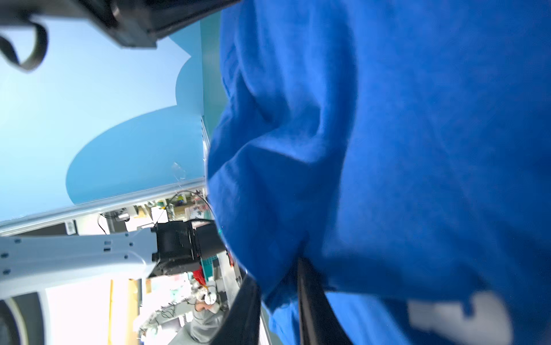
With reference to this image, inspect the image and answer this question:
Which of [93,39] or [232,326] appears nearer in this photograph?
[232,326]

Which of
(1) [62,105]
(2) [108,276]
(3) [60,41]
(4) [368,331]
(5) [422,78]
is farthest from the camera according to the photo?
(1) [62,105]

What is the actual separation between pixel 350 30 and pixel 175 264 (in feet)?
1.31

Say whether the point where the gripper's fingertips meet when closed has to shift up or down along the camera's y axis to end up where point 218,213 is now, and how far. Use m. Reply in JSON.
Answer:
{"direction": "up", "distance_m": 0.024}

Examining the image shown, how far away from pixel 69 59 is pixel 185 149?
320mm

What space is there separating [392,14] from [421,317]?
0.09 metres

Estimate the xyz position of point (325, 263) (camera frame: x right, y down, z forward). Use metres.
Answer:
(0.024, 0.046, 0.093)

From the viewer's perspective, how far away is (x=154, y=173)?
0.65 m

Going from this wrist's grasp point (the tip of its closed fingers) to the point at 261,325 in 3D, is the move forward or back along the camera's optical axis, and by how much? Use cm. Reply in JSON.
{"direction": "forward", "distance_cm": 21.0}

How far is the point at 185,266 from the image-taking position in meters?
0.35

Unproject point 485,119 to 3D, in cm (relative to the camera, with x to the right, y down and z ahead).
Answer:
(4.8, -0.9, 4.4)

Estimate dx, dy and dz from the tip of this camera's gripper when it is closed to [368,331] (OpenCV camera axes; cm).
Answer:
(4.5, 2.5, -0.2)

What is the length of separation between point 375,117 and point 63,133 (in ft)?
2.15

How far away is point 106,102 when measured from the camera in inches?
17.13

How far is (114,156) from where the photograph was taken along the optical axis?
0.54 meters

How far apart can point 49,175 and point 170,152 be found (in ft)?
0.95

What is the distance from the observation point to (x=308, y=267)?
85 millimetres

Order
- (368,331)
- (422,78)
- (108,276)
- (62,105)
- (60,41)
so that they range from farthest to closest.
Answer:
(62,105)
(60,41)
(108,276)
(368,331)
(422,78)

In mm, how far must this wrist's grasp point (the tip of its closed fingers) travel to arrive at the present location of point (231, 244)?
25

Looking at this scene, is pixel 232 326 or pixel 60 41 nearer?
pixel 232 326

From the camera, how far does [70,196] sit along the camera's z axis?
0.58 metres

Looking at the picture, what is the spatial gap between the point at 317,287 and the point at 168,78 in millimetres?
508

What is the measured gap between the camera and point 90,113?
0.44m

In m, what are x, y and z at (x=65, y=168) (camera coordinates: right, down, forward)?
(-0.559, 0.015, 0.511)

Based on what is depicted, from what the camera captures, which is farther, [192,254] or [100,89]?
[100,89]

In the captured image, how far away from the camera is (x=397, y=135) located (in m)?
0.06

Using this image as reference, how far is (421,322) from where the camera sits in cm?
7.1
